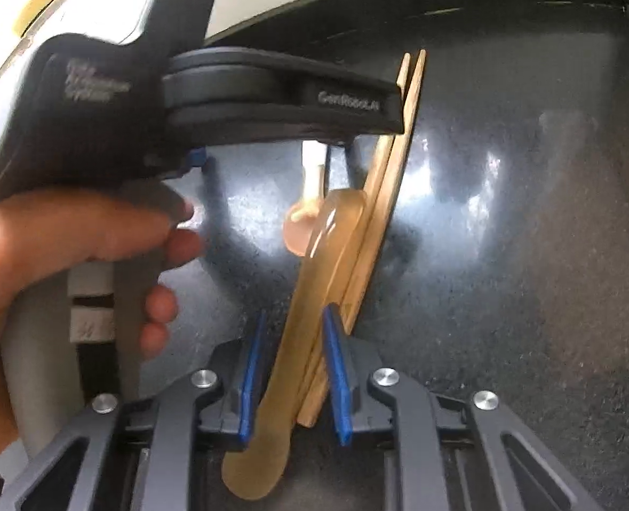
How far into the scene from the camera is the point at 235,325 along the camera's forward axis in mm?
167

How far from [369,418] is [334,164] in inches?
5.63

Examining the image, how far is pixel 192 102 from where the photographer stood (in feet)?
0.255

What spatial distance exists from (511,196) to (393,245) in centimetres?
6.9

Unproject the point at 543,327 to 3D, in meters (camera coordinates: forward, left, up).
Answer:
(0.119, -0.103, -0.034)

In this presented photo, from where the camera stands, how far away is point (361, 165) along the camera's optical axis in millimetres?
177

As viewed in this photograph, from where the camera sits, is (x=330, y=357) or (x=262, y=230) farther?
(x=262, y=230)

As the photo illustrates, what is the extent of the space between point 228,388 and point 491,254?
0.126 m

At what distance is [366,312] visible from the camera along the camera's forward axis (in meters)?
0.148

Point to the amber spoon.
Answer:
[304, 314]

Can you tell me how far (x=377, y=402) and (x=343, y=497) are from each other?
0.076 meters

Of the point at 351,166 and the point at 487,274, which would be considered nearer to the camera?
the point at 487,274

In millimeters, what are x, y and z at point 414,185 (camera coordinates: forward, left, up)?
(166, -54, 36)

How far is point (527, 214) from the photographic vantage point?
0.140 m

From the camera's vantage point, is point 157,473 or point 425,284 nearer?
point 157,473

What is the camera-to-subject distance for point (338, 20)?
0.228 metres

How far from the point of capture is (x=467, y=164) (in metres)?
0.162

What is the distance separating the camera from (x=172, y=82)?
7.7 cm

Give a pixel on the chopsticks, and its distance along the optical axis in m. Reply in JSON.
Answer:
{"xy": [387, 207], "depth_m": 0.157}
